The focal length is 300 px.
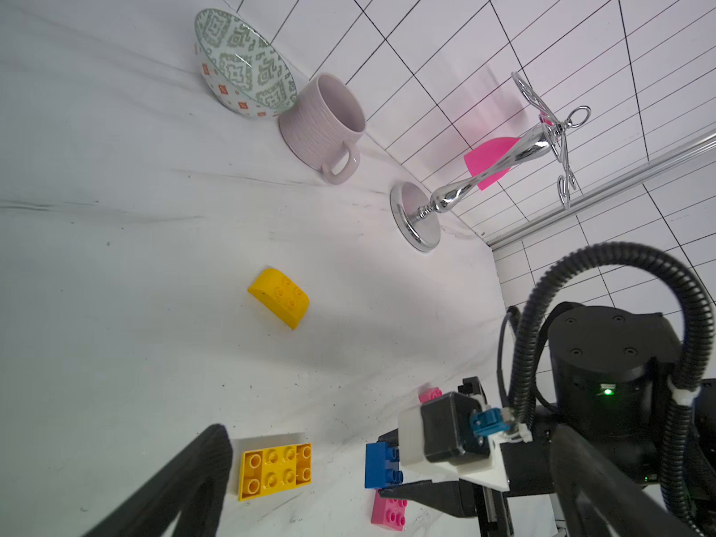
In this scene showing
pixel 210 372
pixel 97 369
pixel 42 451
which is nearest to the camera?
pixel 42 451

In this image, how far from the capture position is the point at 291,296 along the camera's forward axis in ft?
1.105

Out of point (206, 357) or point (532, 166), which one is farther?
point (532, 166)

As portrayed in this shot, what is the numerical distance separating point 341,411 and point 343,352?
65 mm

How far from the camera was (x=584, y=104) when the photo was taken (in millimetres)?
588

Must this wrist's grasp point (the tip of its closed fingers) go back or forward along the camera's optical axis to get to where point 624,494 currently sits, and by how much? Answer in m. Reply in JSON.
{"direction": "back", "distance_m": 0.041}

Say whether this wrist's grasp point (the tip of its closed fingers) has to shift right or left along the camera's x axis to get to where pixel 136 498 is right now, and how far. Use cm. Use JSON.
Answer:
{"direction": "left", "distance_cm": 5.6}

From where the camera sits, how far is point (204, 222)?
0.321 meters

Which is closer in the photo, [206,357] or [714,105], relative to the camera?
[206,357]

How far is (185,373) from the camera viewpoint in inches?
10.43

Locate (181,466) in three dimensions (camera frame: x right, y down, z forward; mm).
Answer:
(-41, 44, 76)

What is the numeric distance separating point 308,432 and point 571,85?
73.3 cm

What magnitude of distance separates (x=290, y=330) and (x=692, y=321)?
321 millimetres

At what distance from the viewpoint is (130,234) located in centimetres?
27.4

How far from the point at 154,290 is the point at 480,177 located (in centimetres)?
51.5

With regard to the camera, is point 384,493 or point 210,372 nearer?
point 384,493

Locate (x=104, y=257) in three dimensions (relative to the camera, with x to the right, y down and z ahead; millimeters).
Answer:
(-192, -8, 257)

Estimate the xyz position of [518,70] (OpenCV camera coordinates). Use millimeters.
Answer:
(307, -351, 541)

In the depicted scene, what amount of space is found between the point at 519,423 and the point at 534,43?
2.019ft

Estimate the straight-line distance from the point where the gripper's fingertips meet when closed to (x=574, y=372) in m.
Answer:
0.142

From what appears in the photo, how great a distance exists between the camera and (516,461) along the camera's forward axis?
0.204 meters

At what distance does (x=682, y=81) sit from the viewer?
0.541m

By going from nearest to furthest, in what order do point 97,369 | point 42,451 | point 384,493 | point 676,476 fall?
point 676,476
point 42,451
point 97,369
point 384,493

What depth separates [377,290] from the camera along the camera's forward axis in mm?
474

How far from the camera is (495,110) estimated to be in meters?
0.605

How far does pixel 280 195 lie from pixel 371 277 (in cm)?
17.3

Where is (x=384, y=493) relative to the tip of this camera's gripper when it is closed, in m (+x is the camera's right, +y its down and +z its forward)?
(0.012, 0.128, 0.159)
